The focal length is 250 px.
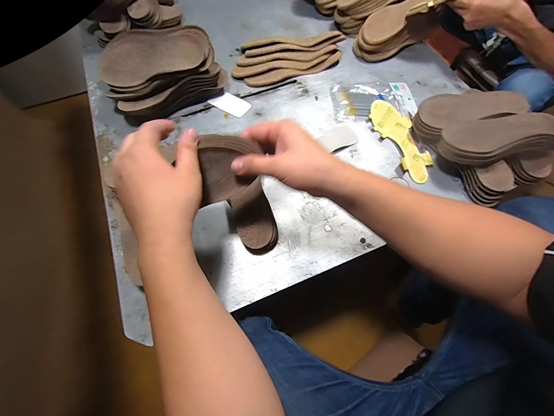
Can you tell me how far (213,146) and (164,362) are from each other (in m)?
0.244

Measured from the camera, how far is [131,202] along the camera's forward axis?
26.6 centimetres

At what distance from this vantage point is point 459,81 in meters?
0.631

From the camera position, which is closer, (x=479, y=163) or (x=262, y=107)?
(x=479, y=163)

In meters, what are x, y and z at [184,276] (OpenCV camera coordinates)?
(-0.097, 0.072, 0.261)

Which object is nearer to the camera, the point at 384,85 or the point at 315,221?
the point at 315,221

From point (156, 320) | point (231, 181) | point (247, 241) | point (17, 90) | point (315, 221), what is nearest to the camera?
point (156, 320)

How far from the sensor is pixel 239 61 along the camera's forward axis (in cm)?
63.9

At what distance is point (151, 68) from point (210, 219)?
0.339 meters

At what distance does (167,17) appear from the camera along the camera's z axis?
2.276 ft

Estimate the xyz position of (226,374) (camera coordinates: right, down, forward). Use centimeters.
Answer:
(-5.1, 16.7, 24.9)

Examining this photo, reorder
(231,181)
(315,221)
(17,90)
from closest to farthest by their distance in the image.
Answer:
(231,181), (315,221), (17,90)

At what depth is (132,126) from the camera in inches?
23.14

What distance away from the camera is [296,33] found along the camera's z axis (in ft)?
2.295

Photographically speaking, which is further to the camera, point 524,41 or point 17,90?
point 17,90

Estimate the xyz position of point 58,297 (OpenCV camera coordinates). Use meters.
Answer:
(-0.755, 0.309, 0.857)

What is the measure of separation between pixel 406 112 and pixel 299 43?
1.021 feet

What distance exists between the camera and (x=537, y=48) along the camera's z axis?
544 mm

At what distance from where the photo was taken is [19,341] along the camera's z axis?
691 mm

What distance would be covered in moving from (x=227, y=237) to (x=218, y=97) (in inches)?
14.18

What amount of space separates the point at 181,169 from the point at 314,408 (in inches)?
13.46

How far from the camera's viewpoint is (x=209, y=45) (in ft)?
1.667

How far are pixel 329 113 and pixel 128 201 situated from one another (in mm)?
485
